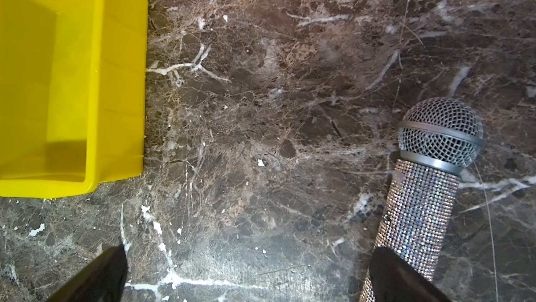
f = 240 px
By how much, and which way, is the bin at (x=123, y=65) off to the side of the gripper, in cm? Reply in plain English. In the left-right direction, the bin at (x=123, y=65) is displaced from the claw by 12.4 cm to the left.
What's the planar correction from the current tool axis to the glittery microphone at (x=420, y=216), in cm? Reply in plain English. Aligning the claw with the glittery microphone at (x=420, y=216) in the end effector's frame takes 12.1 cm to the right and 4.3 cm down.
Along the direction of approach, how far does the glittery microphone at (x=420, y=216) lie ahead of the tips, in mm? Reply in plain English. Depth-wise, along the approach, the glittery microphone at (x=420, y=216) lies in front of the fingers by 58 mm.
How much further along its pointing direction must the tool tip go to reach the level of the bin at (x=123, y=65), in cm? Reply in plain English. The fingertips would draw level with the bin at (x=123, y=65) after a forward move of 18.7 cm.
